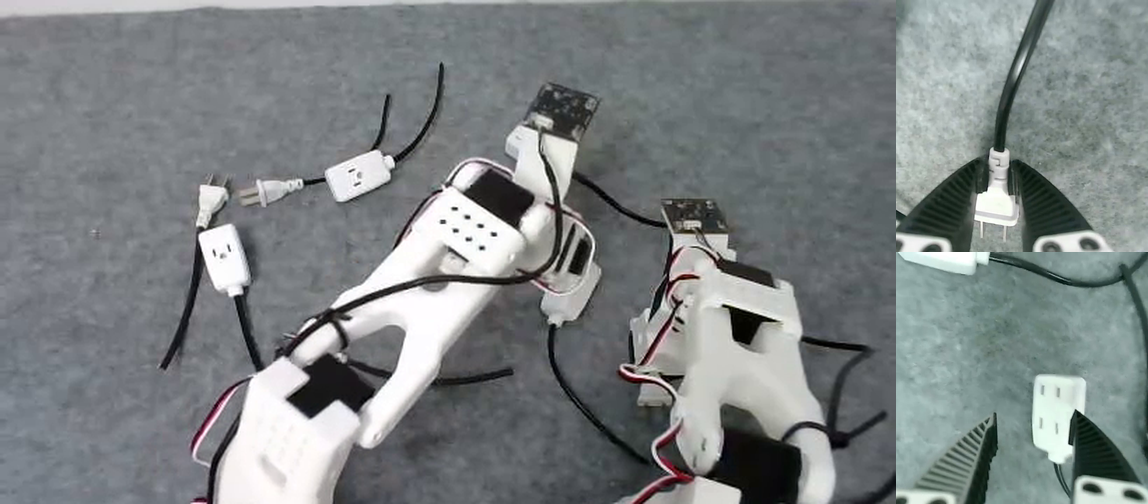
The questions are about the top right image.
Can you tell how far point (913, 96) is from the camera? 10.6 centimeters.
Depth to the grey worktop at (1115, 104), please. 10.9 centimeters.
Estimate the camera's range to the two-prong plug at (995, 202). 11.7 centimeters.
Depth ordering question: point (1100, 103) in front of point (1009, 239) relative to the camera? Yes.
